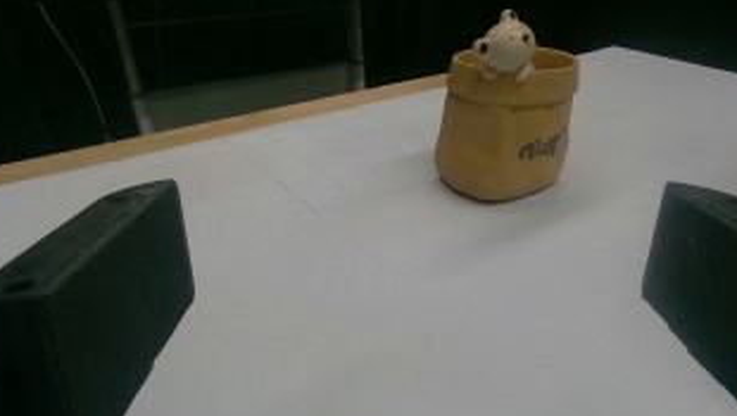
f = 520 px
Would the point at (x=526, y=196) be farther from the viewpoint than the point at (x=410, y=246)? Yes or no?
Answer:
Yes
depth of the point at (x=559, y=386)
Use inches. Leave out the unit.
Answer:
7.3
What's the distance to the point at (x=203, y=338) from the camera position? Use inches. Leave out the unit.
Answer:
8.5
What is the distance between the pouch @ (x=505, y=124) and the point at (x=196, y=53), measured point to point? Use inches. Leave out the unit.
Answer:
61.8
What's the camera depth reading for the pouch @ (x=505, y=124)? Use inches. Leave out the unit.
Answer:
11.3
